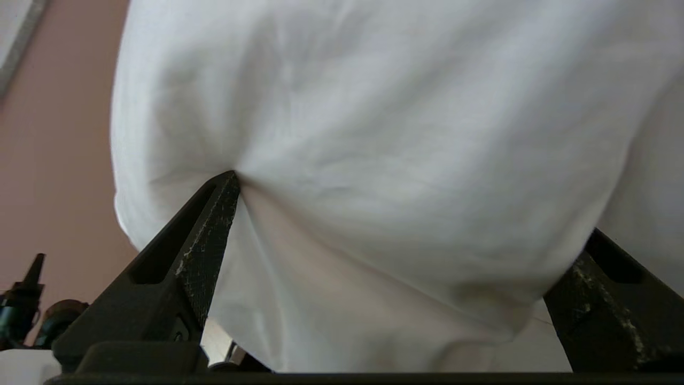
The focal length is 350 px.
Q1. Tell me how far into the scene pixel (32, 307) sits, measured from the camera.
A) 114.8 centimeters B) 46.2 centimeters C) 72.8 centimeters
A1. C

